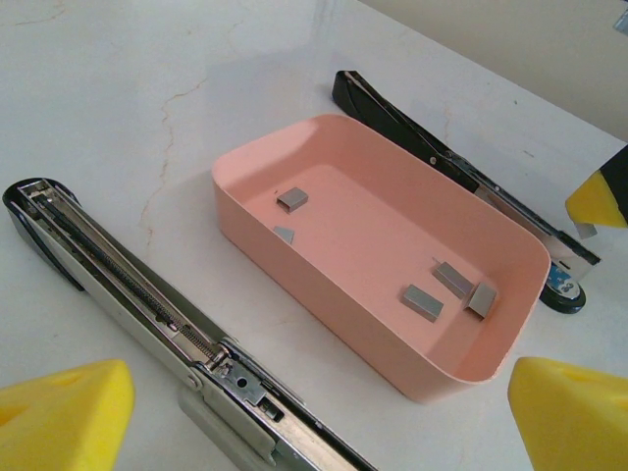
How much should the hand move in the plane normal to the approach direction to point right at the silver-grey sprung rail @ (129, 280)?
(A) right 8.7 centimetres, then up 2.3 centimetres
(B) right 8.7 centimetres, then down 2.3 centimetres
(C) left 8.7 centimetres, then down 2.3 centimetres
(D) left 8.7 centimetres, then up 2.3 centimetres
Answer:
(C) left 8.7 centimetres, then down 2.3 centimetres
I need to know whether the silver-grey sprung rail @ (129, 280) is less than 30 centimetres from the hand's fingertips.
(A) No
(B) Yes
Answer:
(B) Yes
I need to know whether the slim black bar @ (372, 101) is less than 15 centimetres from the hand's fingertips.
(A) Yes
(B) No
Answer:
(B) No
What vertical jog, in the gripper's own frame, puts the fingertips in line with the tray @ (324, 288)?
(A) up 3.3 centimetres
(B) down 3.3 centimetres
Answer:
(B) down 3.3 centimetres
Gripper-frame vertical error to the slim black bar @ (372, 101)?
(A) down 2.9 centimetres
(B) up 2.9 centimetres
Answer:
(B) up 2.9 centimetres
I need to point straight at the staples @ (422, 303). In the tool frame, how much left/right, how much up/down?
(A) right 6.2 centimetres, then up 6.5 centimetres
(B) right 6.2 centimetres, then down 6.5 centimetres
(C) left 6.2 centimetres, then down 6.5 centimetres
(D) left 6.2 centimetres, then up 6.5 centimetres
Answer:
(B) right 6.2 centimetres, then down 6.5 centimetres
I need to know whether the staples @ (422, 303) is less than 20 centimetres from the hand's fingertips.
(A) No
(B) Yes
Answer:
(B) Yes
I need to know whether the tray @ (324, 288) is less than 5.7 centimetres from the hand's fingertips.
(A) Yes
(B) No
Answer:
(B) No
